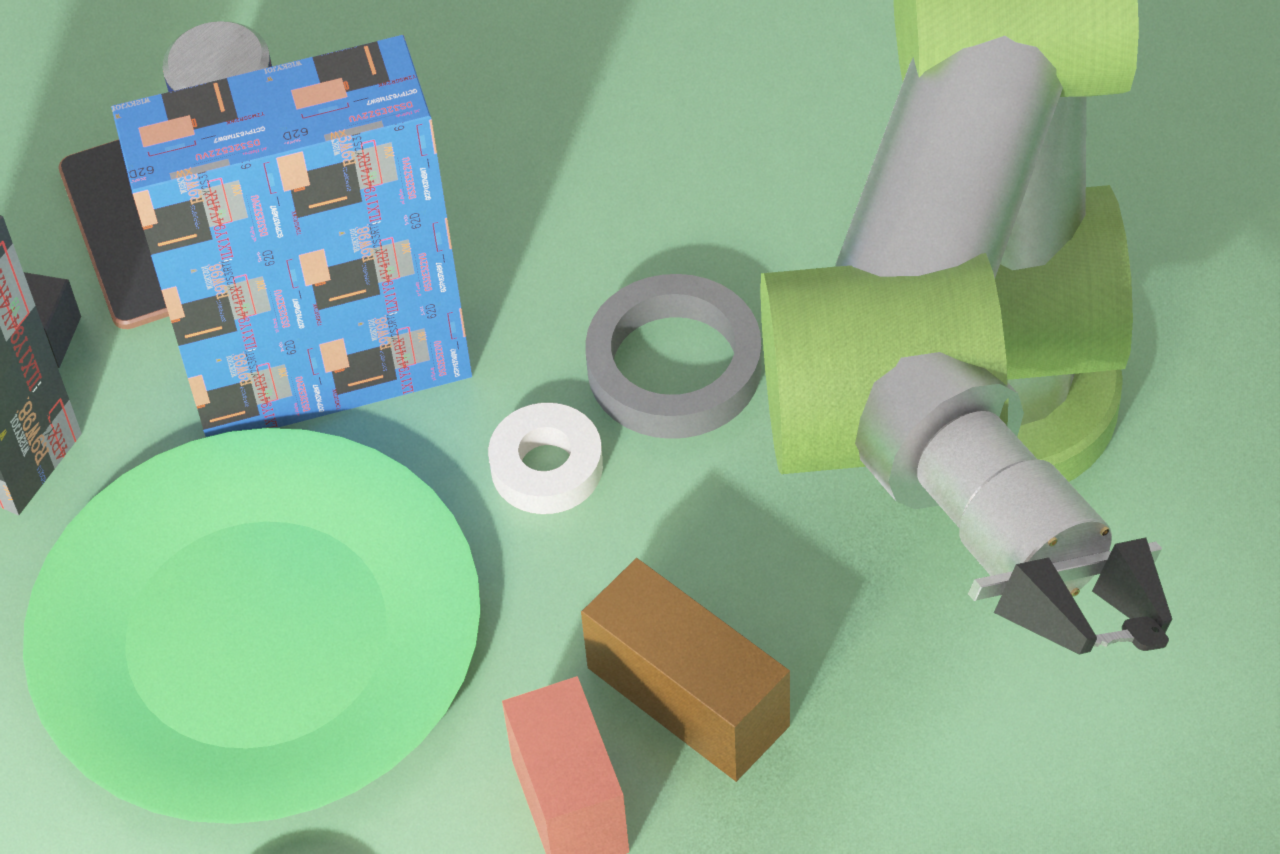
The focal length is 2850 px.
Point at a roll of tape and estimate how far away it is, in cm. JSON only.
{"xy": [677, 407], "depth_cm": 171.1}
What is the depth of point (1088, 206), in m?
1.598
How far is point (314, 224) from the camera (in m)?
1.602
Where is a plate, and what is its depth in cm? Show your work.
Pixel: (251, 625)
Opposite edges: (28, 684), (474, 567)
Apparent span = sqrt((474 - 28)^2 + (684 - 567)^2) = 461 px
Actual span: about 26.2 cm
Depth = focal length * actual span / apparent span = 2850 * 26.2 / 461 = 162.0 cm
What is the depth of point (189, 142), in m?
1.554
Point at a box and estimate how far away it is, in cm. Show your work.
Pixel: (299, 236)
Opposite edges: (158, 275), (444, 205)
Apparent span = sqrt((444 - 158)^2 + (275 - 205)^2) = 294 px
Actual span: about 16.6 cm
Depth = focal length * actual span / apparent span = 2850 * 16.6 / 294 = 160.9 cm
